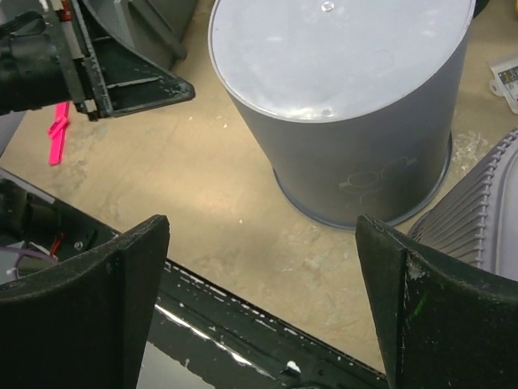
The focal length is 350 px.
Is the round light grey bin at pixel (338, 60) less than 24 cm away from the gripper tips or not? Yes.
